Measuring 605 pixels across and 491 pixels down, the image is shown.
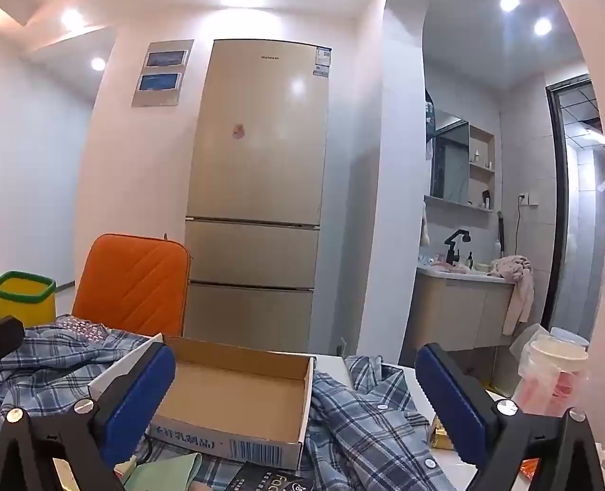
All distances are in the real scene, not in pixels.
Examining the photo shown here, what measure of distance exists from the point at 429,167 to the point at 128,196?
181.5 centimetres

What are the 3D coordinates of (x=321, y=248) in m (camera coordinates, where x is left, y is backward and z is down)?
(-0.106, -1.649, 0.017)

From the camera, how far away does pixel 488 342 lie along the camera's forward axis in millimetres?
1369

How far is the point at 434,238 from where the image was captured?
5.642 feet

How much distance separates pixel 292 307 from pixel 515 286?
1.29 metres

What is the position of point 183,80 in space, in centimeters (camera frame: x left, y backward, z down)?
(71.5, -145.7, -101.4)

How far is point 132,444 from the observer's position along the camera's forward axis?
0.06 meters

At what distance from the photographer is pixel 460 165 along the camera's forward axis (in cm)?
169.4

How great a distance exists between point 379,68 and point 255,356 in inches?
55.28

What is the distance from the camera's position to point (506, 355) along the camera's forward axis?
1.52 m

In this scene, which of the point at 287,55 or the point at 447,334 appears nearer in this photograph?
the point at 287,55

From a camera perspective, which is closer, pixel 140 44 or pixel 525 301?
pixel 525 301

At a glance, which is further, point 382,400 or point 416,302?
point 416,302

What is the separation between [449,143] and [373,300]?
1229 mm

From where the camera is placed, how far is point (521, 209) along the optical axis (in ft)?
5.20

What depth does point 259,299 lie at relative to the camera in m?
1.10

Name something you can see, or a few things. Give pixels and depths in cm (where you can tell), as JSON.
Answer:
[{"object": "bagged cup", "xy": [555, 376]}, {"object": "pale green snap pouch", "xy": [159, 489], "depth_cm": 13.4}, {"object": "crumpled blue plaid shirt", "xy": [367, 437], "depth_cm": 23.6}, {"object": "black pack", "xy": [270, 489], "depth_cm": 16.9}]

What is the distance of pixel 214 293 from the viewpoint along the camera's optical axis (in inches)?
42.34
